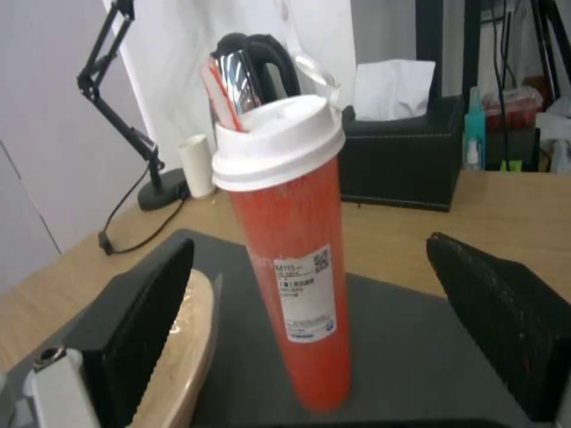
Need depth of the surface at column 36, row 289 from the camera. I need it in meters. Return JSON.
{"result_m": 0.545}

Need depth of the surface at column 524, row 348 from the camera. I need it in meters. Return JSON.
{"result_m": 0.076}

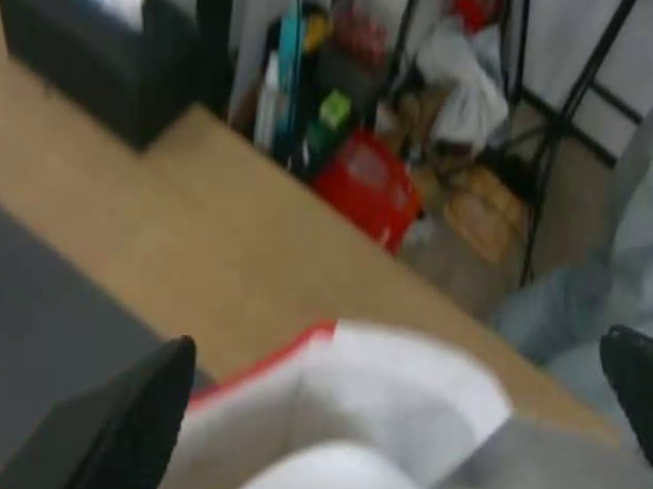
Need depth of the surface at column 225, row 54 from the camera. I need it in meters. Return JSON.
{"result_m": 0.888}

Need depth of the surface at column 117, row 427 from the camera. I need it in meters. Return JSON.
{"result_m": 0.086}

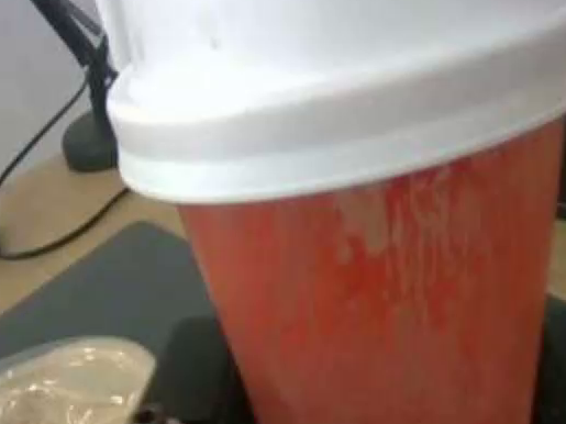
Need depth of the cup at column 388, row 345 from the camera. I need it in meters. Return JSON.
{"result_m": 0.076}

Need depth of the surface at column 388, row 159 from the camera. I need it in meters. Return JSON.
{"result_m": 0.063}

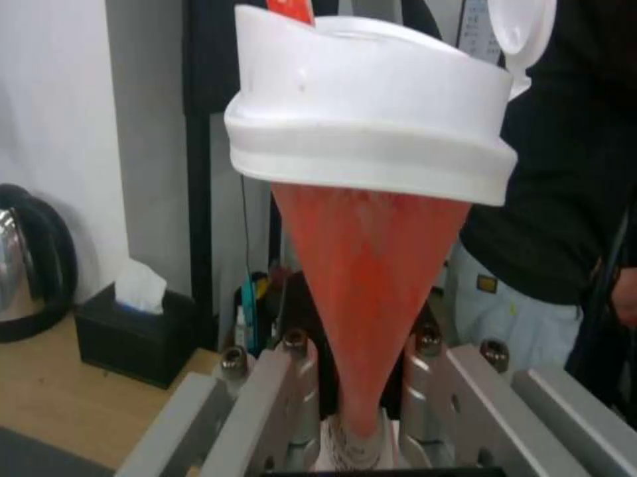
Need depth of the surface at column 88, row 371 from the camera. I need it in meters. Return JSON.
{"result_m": 0.648}

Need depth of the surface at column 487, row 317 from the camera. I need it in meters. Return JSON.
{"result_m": 0.857}

